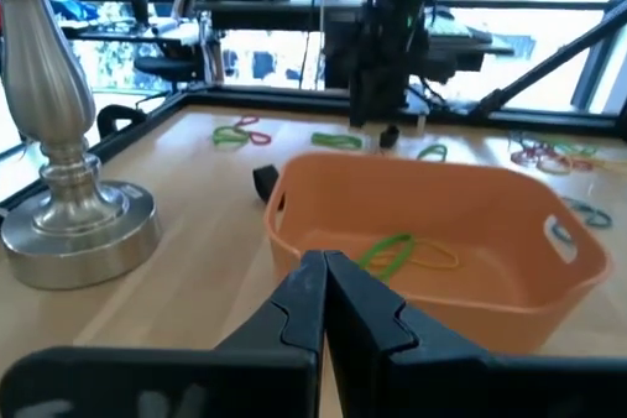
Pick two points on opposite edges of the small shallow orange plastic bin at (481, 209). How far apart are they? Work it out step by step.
Actual size ~ 20.0 cm
Edges: (277, 182), (587, 290)
Size in pixels = sqrt((587 - 277)**2 + (290 - 182)**2) = 328 px
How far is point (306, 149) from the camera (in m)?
0.559
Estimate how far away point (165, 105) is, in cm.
67.6
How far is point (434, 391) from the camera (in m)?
0.044
